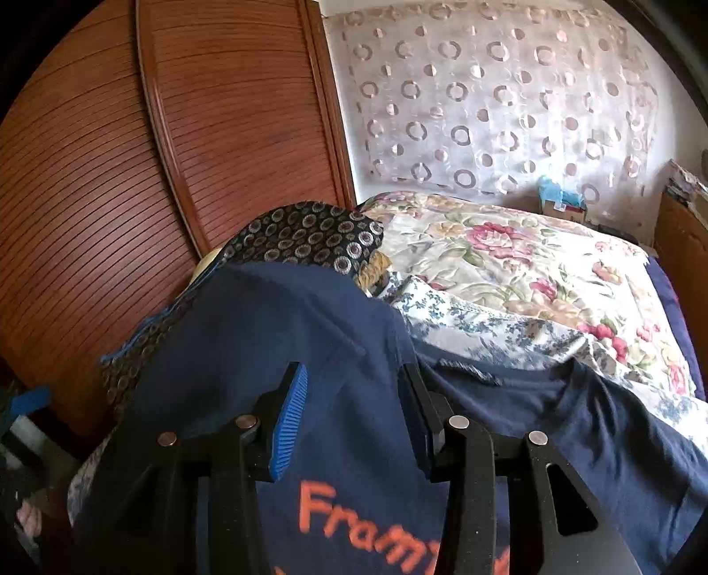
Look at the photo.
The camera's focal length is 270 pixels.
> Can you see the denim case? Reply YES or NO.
NO
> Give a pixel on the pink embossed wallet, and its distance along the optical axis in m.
I can't answer that: there isn't a pink embossed wallet in the photo.
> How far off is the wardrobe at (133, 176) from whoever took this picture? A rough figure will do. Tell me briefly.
0.47 metres from the camera.
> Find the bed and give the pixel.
(531, 266)
